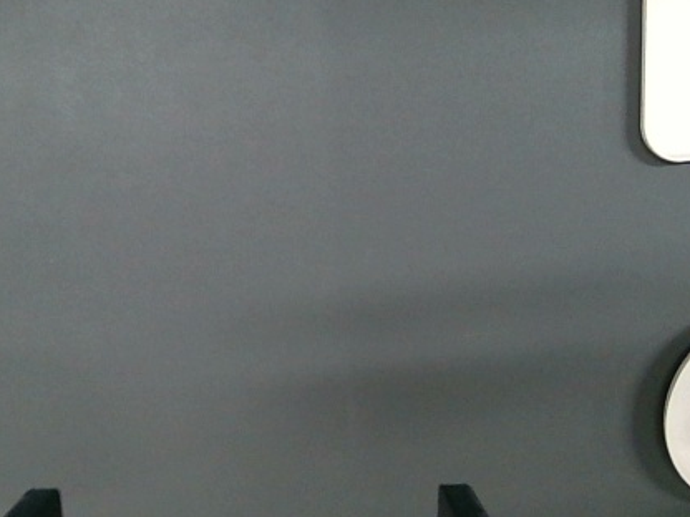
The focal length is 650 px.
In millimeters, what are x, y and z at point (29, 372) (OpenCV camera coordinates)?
(-279, 100, 542)

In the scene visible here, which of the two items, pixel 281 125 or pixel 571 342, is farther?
pixel 571 342

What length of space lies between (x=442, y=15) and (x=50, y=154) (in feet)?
1.119

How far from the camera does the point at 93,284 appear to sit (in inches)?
21.14

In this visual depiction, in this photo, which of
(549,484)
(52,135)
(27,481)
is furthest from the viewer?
(549,484)

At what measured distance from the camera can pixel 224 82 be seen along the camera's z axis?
525 millimetres

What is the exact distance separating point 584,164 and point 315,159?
0.764 ft

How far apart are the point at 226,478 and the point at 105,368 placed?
0.494ft

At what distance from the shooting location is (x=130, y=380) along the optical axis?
1.819ft

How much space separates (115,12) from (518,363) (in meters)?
0.459

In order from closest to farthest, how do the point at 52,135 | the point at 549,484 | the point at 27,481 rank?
the point at 52,135
the point at 27,481
the point at 549,484

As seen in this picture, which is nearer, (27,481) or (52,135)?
(52,135)

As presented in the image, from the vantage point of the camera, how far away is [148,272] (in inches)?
21.32

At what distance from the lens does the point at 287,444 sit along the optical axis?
0.582m

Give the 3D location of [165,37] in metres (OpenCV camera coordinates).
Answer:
(-0.145, -0.178, 0.514)

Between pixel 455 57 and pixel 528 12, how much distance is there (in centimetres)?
6.9

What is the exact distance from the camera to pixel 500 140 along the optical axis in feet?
1.843

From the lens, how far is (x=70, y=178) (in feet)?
1.710

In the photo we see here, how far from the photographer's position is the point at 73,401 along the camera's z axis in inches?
21.69

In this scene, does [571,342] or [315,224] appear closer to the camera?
[315,224]

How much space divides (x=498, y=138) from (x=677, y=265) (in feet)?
0.672

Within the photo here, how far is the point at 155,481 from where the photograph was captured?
22.52 inches

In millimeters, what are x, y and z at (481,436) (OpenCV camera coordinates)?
(127, 167, 604)
